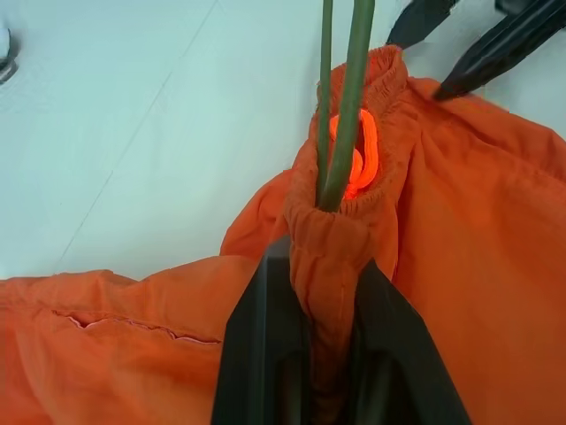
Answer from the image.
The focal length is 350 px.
Could you work out the distance between the spot at pixel column 227, row 155 and the spot at pixel column 511, row 193? I need it in cm.
approx. 18.9 centimetres
Tell me the distance between the spot at pixel column 538, row 32 and the spot at pixel column 149, row 67. I need it in cm.
approx. 31.9 centimetres
Is it more than 49 centimetres from the camera to the spot at pixel column 149, row 67? (yes/no)
no
whether the spot at pixel column 104, row 95 is farther from the viewer than the spot at pixel column 511, row 193
(yes/no)
yes
Is it the spot at pixel column 538, row 32 or the spot at pixel column 231, row 195 that's farther from the camera?
the spot at pixel column 231, row 195
the depth at the spot at pixel column 227, row 155? I need it in cm.
approx. 27.1 centimetres
I want to know how far the spot at pixel column 73, row 243 is from the camera. I need it in cm.
approx. 26.1 centimetres
